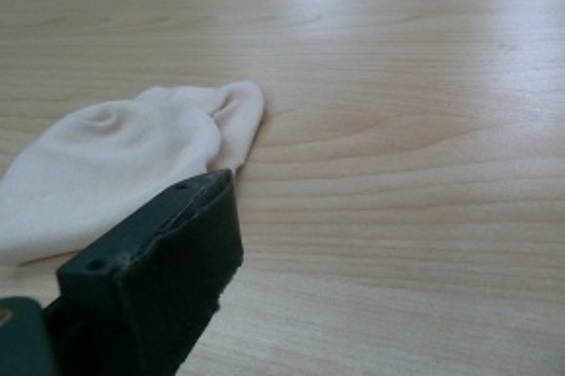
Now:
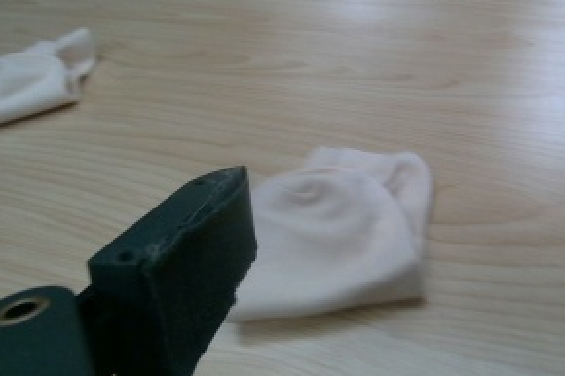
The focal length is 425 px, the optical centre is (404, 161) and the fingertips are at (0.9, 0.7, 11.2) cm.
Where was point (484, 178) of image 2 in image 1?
[325, 99]
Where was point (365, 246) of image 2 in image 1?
[165, 170]
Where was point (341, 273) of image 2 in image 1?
[132, 199]
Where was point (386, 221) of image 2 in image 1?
[197, 144]
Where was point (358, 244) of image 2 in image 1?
[157, 169]
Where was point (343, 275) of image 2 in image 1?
[133, 200]
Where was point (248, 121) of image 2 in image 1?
[89, 74]
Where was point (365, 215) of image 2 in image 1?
[170, 139]
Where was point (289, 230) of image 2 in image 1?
[80, 161]
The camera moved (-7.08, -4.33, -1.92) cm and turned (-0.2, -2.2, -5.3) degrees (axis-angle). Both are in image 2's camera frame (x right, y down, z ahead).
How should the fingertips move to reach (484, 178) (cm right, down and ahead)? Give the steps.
Match in image 1: (325, 99)
Lens distortion: small
Corrected for the turn = (325, 99) rotated by (0.2, 2.2, 5.3) degrees = (348, 92)
Shift in x = 348 - 484 = -136 px
Pixels from centre = 348 - 404 = -56 px
Depth = (focal length · move right - pixels from centre · move ahead) / shift = (425 · (-7.08) - (-56) · (-1.92)) / (-136) = (-3009 - 107.52) / (-136) = -3116.52 / (-136) = 22.9 cm
Right of the camera = (x - centre x) · depth / focal length = (484 - 404) · 22.9 / 425 = 4.3 cm
Down from the camera = (y - centre y) · depth / focal length = (178 - 161) · 22.9 / 425 = 0.9 cm
From the fingertips = (right, down, depth) - fingertips = (4.3, 0.9, 22.9) - (0.9, 0.7, 11.2) = (3.4, 0.2, 11.7) cm
If I closed now, would that point be between the fingertips? no
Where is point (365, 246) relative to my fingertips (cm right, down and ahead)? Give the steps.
Match in image 1: (165, 170)
Lens distortion: small
Corrected for the turn = (165, 170) rotated by (0.2, 2.2, 5.3) degrees = (186, 147)
Shift in x = 186 - 365 = -179 px
Pixels from centre = 186 - 404 = -218 px
Depth = (focal length · move right - pixels from centre · move ahead) / shift = (425 · (-7.08) - (-218) · (-1.92)) / (-179) = (-3009 - 418.56) / (-179) = -3427.56 / (-179) = 19.1 cm
Right of the camera = (x - centre x) · depth / focal length = (365 - 404) · 19.1 / 425 = -1.8 cm
Down from the camera = (y - centre y) · depth / focal length = (246 - 161) · 19.1 / 425 = 3.8 cm
From the fingertips = (right, down, depth) - fingertips = (-1.8, 3.8, 19.1) - (0.9, 0.7, 11.2) = (-2.7, 3.1, 7.9) cm
If I closed now, would that point be between the fingertips? no
